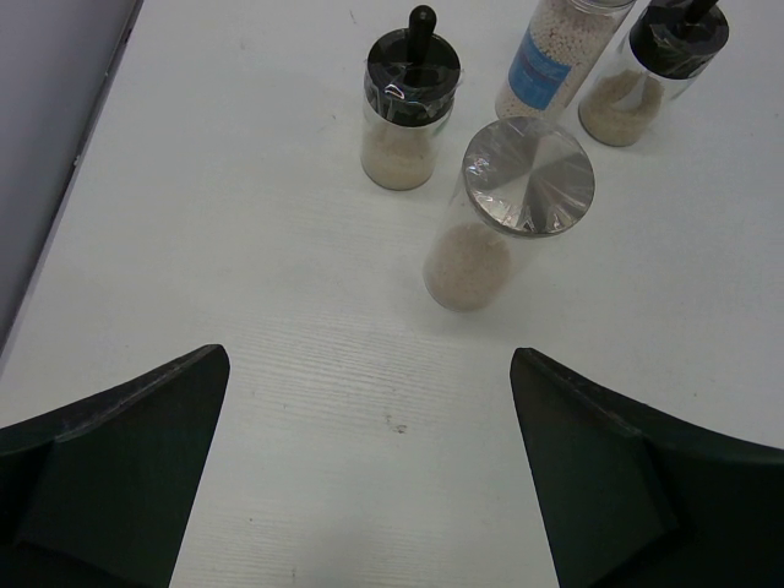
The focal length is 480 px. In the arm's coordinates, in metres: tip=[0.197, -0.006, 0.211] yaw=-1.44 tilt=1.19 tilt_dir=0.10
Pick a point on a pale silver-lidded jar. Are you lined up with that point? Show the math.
Pale silver-lidded jar: pixel (527, 184)
Where the gripper would land if lowered vertically: (355, 412)
Offset right in the image ≈ 0.078 m
Offset up in the image ≈ 0.097 m
Image right, in the arm's axes = (cos(yaw), sin(yaw)) = (cos(-1.44), sin(-1.44)) = (0.130, -0.991)
Image up, in the arm's axes = (-sin(yaw), cos(yaw)) = (0.991, 0.130)
Move = offset right × image right + offset up × image up = 0.078 × (0.130, -0.991) + 0.097 × (0.991, 0.130) = (0.106, -0.065) m
Target = tip + move = (0.197, -0.006) + (0.106, -0.065) = (0.303, -0.071) m
Length of the move = √(0.106² + (-0.065)²) = 0.124 m
Lined up (within 0.02 m)? 0.124 ≥ 0.02, so no
